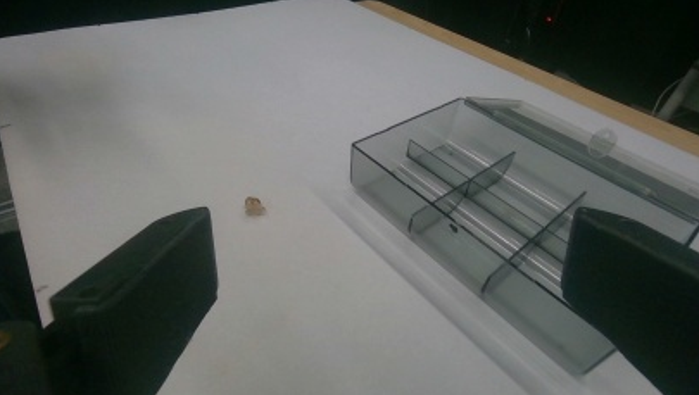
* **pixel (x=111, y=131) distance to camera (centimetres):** 32.1
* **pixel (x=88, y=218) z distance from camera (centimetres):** 24.8
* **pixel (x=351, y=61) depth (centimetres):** 46.7
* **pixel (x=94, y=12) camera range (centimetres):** 52.5
